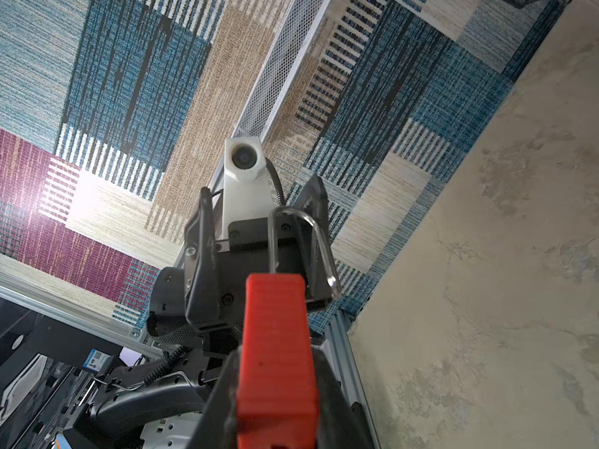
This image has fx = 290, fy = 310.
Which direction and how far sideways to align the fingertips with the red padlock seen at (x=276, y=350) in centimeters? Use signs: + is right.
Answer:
+0.1
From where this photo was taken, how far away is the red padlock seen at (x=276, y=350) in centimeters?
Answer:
8.0
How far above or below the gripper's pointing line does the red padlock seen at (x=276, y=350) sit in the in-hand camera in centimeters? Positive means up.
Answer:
+1.8
